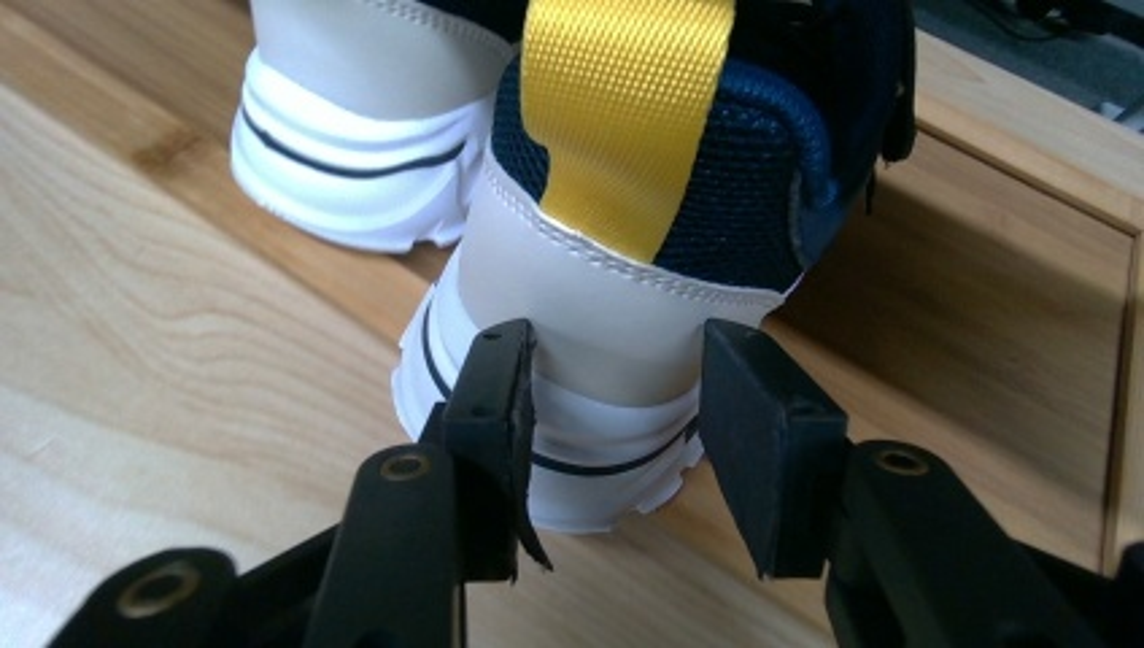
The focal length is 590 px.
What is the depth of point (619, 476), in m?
0.132
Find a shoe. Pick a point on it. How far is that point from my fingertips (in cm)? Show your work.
Where the fingertips would meet: pixel (617, 358), depth ≈ 11.2 cm
Shoe: pixel (616, 290), depth ≈ 11.4 cm
Forward = object depth − fingertip depth = 11.4 − 11.2 = 0.2 cm
Right of the fingertips ≈ 0.0 cm
Down from the fingertips ≈ -1.3 cm
Straight-line distance = √(forward² + right² + down²) = √(0.2² + 0.0² + (-1.3)²) = 1.3 cm
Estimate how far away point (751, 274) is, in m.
0.109
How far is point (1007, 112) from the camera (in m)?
0.272
